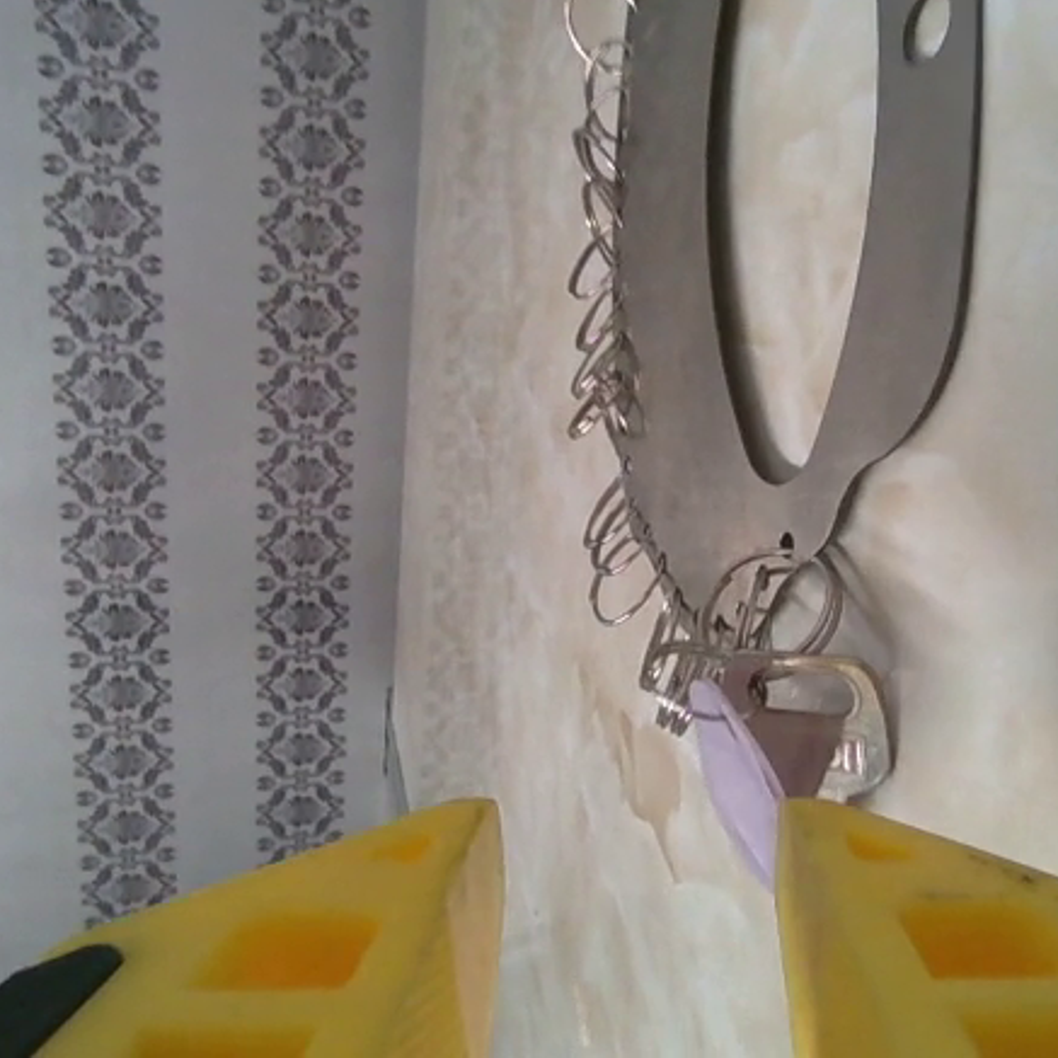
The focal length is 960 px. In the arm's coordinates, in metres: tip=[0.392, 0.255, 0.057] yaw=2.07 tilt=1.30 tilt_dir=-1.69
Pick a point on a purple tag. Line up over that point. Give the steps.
Purple tag: at (737, 749)
Where the gripper would land: (1008, 814)
Error right in the picture ≈ -0.033 m
Error up in the picture ≈ 0.004 m
Picture right, in the arm's axes = (cos(yaw), sin(yaw)) = (cos(2.07), sin(2.07)) = (-0.479, 0.878)
Picture up, in the arm's axes = (-sin(yaw), cos(yaw)) = (-0.878, -0.479)
Move = error right × picture right + error up × picture up = -0.033 × (-0.479, 0.878) + 0.004 × (-0.878, -0.479) = (0.012, -0.031) m
New position = tip + move = (0.392, 0.255) + (0.012, -0.031) = (0.404, 0.224) m
Distance to move = √(0.012² + (-0.031)²) = 0.033 m
Lined up before moving (within 0.02 m)? 0.033 ≥ 0.02, so no
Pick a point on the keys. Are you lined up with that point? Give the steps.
Keys: at (800, 744)
Where the gripper would land: (1008, 814)
Error right in the picture ≈ -0.027 m
Error up in the picture ≈ 0.005 m
Picture right, in the arm's axes = (cos(yaw), sin(yaw)) = (cos(2.07), sin(2.07)) = (-0.479, 0.878)
Picture up, in the arm's axes = (-sin(yaw), cos(yaw)) = (-0.878, -0.479)
Move = error right × picture right + error up × picture up = -0.027 × (-0.479, 0.878) + 0.005 × (-0.878, -0.479) = (0.009, -0.026) m
New position = tip + move = (0.392, 0.255) + (0.009, -0.026) = (0.401, 0.229) m
Distance to move = √(0.009² + (-0.026)²) = 0.028 m
Lined up (within 0.02 m)? 0.028 ≥ 0.02, so no
